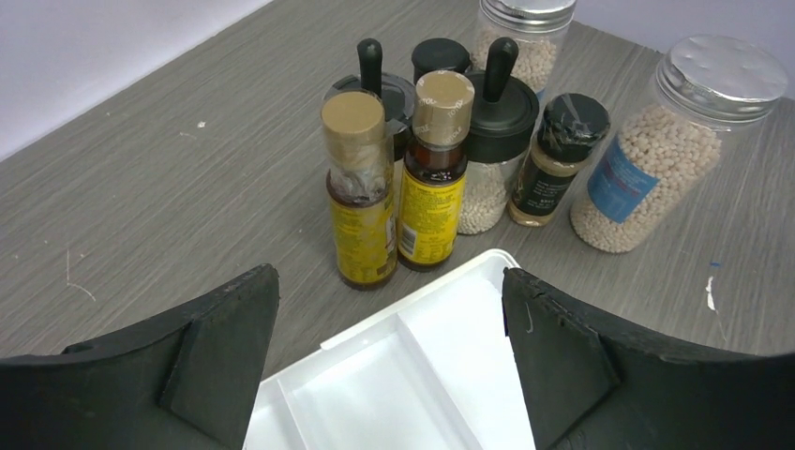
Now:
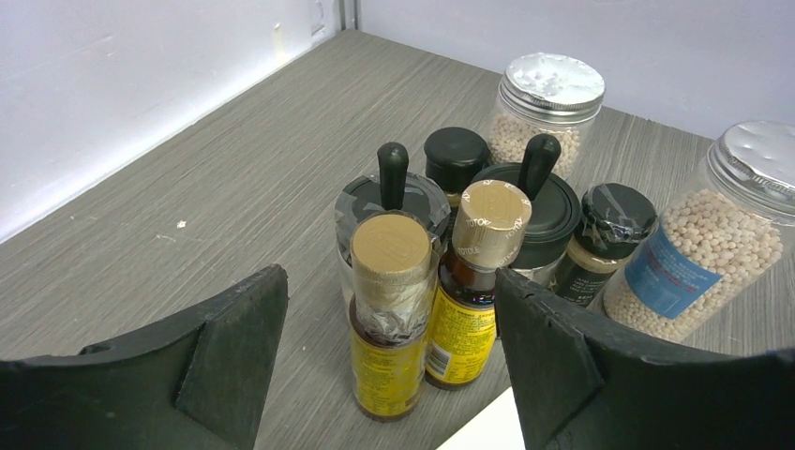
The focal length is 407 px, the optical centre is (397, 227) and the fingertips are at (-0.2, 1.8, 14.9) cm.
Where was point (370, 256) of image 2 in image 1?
[333, 120]
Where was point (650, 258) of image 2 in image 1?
[605, 166]
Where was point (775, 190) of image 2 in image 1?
[700, 95]
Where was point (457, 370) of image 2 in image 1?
[423, 249]
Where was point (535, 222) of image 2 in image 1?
[494, 120]
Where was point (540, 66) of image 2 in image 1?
out of view
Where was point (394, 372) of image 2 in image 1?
[361, 234]
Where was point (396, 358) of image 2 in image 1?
[361, 219]
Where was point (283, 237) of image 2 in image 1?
[290, 140]
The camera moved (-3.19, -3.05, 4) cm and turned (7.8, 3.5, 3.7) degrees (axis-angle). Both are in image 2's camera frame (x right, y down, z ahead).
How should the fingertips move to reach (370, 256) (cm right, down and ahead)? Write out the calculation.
In image 1: (333, 120)
Lens distortion: small
Without the rotation = (333, 120) rotated by (-7.8, -3.5, -3.7) degrees = (304, 182)
Shift in y = 182 - 256 = -74 px
Pixels from centre = 182 - 227 = -45 px
Depth = (focal length * move down - pixels from centre * move ahead) / shift = (407 * (-3.05) - (-45) * 4) / (-74) = (-1241.35 - (-180)) / (-74) = -1061.35 / (-74) = 14.3 cm
Right of the camera = (x - centre x) * depth / focal length = (370 - 397) * 14.3 / 407 = -0.9 cm
Down from the camera = (y - centre y) * depth / focal length = (256 - 227) * 14.3 / 407 = 1.0 cm
From the fingertips = (right, down, depth) - fingertips = (-0.9, 1.0, 14.3) - (-0.2, 1.8, 14.9) = (-0.7, -0.8, -0.6) cm
Between the fingers? yes
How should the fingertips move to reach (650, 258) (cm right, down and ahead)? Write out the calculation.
In image 1: (605, 166)
Lens distortion: small
Without the rotation = (605, 166) rotated by (-7.8, -3.5, -3.7) degrees = (570, 211)
Shift in x = 570 - 650 = -80 px
Pixels from centre = 570 - 397 = 173 px
Depth = (focal length * move right - pixels from centre * move ahead) / shift = (407 * (-3.19) - 173 * 4) / (-80) = (-1298.33 - 692) / (-80) = -1990.33 / (-80) = 24.9 cm
Right of the camera: about 15.7 cm
Down from the camera: about 1.9 cm
From the fingertips = (right, down, depth) - fingertips = (15.7, 1.9, 24.9) - (-0.2, 1.8, 14.9) = (15.9, 0.1, 10.0) cm
Between the fingers? no
